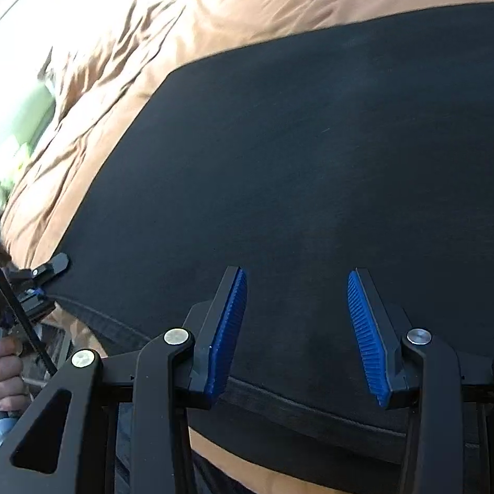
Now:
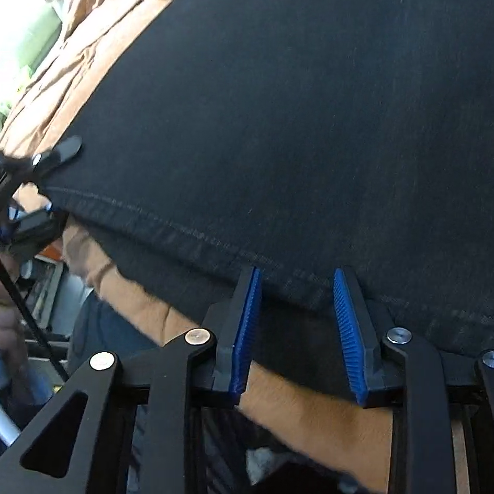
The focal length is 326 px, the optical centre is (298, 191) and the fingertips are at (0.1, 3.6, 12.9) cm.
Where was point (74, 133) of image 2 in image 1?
[68, 243]
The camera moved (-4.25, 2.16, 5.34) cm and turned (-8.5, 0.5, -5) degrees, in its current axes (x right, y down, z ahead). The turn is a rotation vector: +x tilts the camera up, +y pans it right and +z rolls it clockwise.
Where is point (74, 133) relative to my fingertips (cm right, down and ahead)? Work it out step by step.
Match in image 1: (68, 243)
Lens distortion: too large to triangulate
Depth ~ 22.9 cm
Right of the camera ~ -19.3 cm
Down from the camera ~ -5.0 cm
From the fingertips = (right, down, depth) - fingertips = (-19.3, -5.0, 22.9) - (0.1, 3.6, 12.9) = (-19.4, -8.6, 10.0) cm
Would the fingertips close on that exact spot? no
